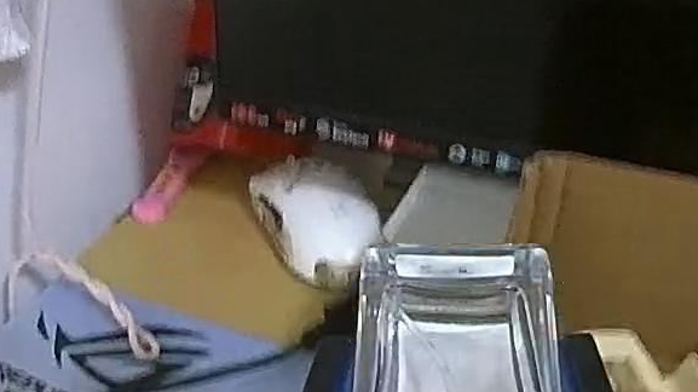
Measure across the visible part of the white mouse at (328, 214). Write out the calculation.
True size ≈ 6.0 cm
Opposite edges: (276, 246), (365, 192)
Size in pixels = √((365 - 276)² + (246 - 192)²) = 104 px
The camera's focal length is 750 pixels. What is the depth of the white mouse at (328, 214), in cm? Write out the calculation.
Depth = focal length × true size / size in pixels = 750 × 6.0 / 104 = 43.3 cm
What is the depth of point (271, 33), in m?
0.340
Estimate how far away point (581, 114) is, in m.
0.328
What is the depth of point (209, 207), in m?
0.463
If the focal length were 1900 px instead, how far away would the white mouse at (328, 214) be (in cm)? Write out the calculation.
Depth = focal length × true size / size in pixels = 1900 × 6.0 / 104 = 109.6 cm
